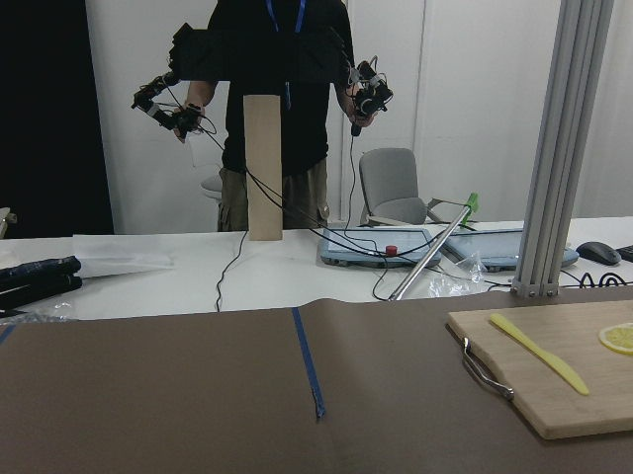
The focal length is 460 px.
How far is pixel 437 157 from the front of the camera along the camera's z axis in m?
2.653

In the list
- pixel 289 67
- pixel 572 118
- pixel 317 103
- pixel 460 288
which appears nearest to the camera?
pixel 572 118

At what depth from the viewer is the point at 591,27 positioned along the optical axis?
0.581 meters

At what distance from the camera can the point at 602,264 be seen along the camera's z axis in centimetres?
117.3

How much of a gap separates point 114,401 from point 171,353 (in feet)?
0.327

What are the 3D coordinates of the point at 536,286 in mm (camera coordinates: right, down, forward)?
(351, 76, 736)

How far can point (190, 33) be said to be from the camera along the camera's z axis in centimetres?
110.1

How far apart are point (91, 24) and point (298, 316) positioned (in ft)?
6.952

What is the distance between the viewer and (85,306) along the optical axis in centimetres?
93.1

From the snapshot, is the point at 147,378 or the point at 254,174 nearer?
the point at 147,378

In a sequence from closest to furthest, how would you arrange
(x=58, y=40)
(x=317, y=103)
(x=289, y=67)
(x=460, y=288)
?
(x=460, y=288)
(x=289, y=67)
(x=317, y=103)
(x=58, y=40)

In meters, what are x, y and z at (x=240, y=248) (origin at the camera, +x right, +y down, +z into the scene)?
(-0.208, 0.024, 1.254)

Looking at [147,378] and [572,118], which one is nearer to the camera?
[147,378]

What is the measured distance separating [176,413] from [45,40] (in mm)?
2162

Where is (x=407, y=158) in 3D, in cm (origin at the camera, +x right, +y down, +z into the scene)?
(44.4, -39.8, 224.7)

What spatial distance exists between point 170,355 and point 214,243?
71.8cm

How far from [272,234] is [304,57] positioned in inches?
18.81

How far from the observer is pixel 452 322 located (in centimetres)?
65.0

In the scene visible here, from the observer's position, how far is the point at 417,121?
2.564 meters

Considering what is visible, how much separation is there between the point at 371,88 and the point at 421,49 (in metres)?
1.360

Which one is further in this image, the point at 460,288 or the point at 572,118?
the point at 460,288

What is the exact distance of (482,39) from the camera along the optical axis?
2.445 meters

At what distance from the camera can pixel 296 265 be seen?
114.7 centimetres
